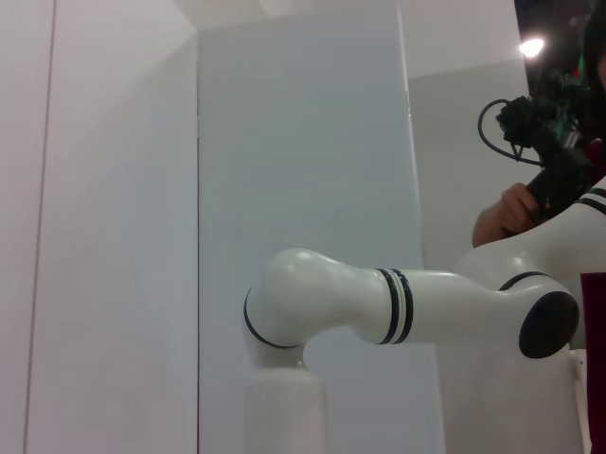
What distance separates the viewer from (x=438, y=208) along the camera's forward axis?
2.07 meters

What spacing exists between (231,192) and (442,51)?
148.3 cm

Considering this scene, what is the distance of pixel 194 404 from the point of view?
938 mm

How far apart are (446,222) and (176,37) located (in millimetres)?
1277

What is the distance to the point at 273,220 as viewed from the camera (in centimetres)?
101.9

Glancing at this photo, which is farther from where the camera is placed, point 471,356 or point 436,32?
point 436,32

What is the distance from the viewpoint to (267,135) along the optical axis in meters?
1.06

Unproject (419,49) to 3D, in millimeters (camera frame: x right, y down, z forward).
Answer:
(477, -701, 2253)

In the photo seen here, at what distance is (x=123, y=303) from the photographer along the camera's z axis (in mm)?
787

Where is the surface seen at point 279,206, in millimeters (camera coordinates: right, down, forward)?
(-30, -41, 1023)

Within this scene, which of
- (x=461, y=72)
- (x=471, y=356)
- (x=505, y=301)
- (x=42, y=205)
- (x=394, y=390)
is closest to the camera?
(x=505, y=301)

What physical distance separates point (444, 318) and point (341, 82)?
2.114ft

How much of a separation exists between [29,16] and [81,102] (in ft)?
0.39

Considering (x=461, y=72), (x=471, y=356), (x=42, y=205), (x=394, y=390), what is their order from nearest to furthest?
(x=42, y=205) < (x=394, y=390) < (x=471, y=356) < (x=461, y=72)

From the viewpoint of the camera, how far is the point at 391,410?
0.90 metres

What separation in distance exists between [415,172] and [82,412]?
64.2cm

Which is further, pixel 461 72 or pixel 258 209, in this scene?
pixel 461 72

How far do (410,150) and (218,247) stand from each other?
0.38 m

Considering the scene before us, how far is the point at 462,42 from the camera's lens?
2198 mm

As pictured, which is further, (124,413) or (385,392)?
(385,392)

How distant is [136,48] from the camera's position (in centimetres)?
91.9

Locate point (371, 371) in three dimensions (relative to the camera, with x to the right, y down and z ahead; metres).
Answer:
(0.119, 0.226, 0.921)

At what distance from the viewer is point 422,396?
90.0 centimetres
